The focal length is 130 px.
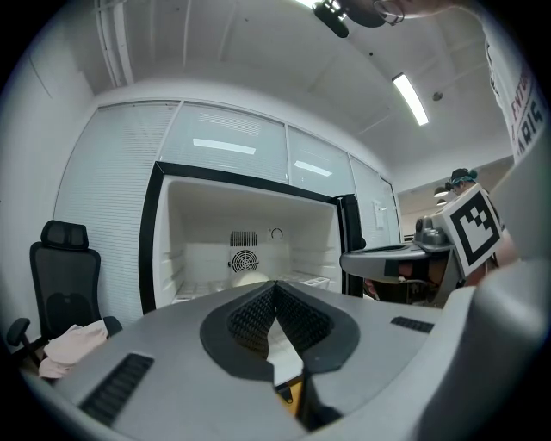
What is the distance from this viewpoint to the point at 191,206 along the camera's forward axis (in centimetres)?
22.5

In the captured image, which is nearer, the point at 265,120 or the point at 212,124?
the point at 212,124

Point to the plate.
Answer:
(248, 277)

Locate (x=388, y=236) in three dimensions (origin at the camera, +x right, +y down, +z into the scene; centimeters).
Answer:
(218.1, 34.3, 202.9)

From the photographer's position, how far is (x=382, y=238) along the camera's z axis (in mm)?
1835

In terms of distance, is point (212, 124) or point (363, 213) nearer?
point (212, 124)

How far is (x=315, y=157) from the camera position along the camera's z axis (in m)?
1.367

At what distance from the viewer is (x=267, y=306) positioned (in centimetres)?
9.0

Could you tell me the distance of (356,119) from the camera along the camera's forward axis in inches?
75.26

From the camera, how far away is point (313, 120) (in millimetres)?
1555

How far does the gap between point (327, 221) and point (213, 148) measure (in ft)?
3.302

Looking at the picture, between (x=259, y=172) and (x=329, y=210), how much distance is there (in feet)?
2.712

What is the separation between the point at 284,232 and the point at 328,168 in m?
1.306

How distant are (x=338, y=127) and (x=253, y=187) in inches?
99.73

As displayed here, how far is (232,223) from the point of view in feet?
1.258

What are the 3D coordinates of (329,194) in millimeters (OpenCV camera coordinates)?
(583, -266, 1337)

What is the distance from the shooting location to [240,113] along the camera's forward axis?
1.072 m

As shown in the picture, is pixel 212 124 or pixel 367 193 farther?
pixel 367 193
